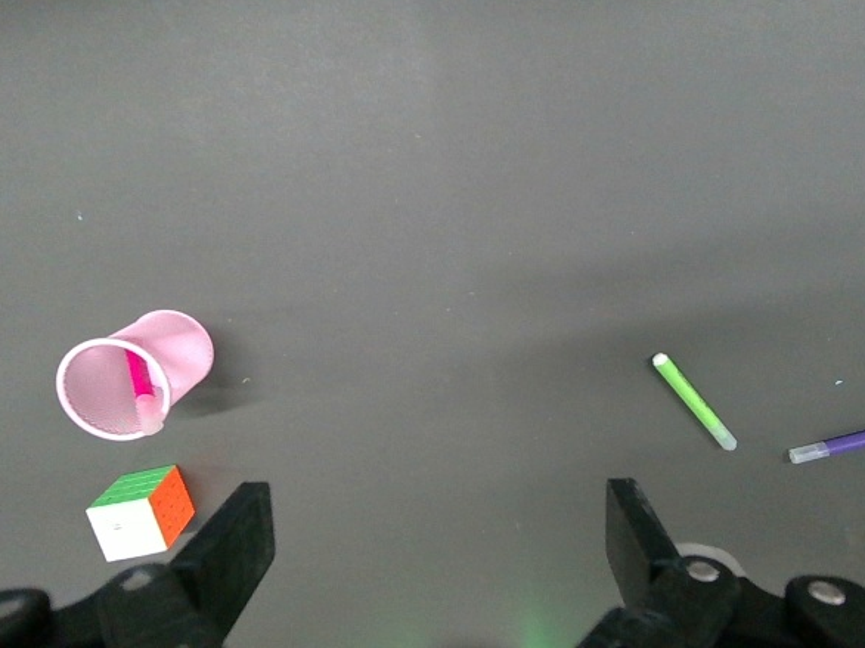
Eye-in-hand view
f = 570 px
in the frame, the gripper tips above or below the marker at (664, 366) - Below.
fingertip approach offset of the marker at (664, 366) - 39 cm.
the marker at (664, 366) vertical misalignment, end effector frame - Down 4 cm.
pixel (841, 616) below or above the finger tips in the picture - Below.
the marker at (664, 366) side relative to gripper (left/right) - Right.
